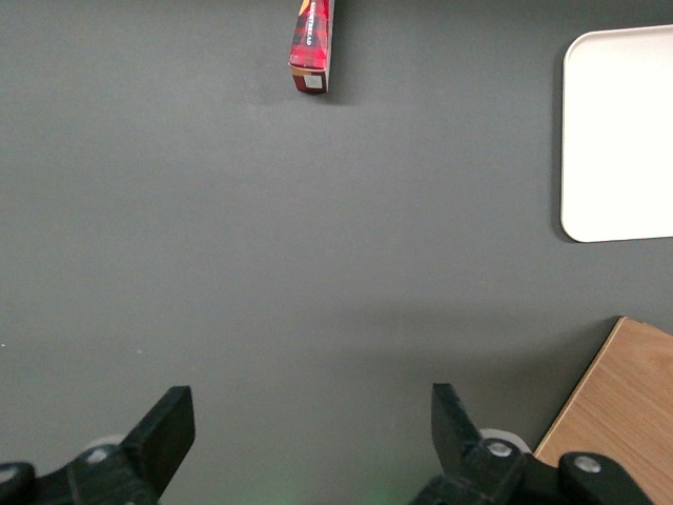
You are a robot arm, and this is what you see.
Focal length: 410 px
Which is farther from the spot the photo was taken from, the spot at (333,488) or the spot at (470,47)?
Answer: the spot at (333,488)
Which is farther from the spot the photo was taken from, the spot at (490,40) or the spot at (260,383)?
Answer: the spot at (260,383)
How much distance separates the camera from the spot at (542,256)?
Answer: Roughly 56.0 cm.
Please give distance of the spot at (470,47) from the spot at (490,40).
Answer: Straight line: 2.6 cm.
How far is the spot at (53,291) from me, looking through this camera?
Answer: Depth: 57.9 cm.
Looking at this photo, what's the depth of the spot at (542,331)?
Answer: Roughly 57.7 cm from the viewpoint.
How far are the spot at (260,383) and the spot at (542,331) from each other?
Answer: Roughly 41.2 cm.
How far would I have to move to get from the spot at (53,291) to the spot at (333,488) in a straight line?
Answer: roughly 50.7 cm
